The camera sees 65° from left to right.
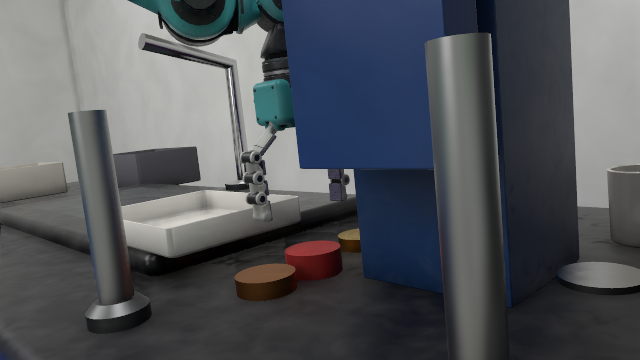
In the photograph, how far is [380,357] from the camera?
39.3cm

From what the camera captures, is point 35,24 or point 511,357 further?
point 35,24

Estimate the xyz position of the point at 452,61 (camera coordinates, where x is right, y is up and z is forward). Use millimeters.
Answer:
(59, 53, 223)

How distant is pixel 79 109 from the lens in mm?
3832

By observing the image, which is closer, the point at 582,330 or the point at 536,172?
the point at 582,330

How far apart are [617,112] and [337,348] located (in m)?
1.127

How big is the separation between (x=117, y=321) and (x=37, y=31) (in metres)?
3.821

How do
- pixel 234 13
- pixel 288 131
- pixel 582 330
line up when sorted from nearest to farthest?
pixel 582 330 < pixel 234 13 < pixel 288 131

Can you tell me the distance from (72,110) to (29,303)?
3.583 m

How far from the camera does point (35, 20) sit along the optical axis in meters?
3.613

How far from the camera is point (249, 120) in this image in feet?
7.597

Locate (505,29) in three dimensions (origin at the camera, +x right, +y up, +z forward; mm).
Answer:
(161, 131, 437)

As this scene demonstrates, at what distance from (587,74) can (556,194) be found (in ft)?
2.968

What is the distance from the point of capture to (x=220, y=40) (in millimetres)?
2379

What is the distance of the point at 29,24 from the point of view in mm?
3587

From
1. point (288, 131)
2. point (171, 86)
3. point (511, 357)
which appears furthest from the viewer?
point (171, 86)

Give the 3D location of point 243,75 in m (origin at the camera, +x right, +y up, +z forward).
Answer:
(-0.349, 0.477, 2.293)

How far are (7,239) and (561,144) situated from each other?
3.575 ft

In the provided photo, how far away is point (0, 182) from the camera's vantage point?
1823 mm

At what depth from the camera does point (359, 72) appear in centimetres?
43.6

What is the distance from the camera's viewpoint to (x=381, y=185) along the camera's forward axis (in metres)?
0.544

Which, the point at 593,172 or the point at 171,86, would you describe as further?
the point at 171,86

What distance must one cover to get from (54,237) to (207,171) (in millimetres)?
1722
